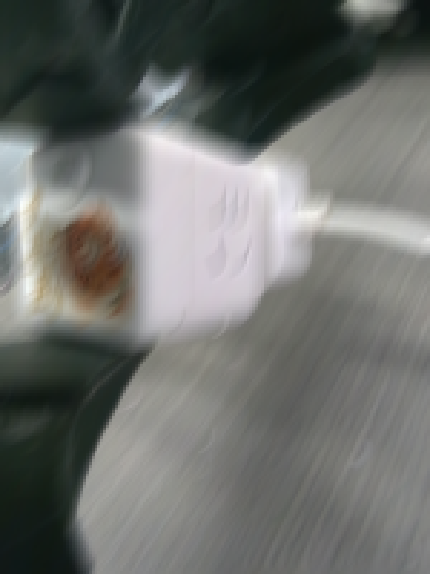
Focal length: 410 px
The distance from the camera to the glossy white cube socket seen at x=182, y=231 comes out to 10.3 cm.
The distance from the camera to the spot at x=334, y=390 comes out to 19.3 cm.
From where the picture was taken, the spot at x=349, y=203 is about 27.5 cm away.
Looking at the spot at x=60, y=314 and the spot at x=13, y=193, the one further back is the spot at x=13, y=193.
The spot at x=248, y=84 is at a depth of 19.4 cm.
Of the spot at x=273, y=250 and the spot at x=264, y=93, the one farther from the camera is the spot at x=264, y=93.
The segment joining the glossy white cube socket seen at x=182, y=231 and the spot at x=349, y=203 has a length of 20.3 cm.
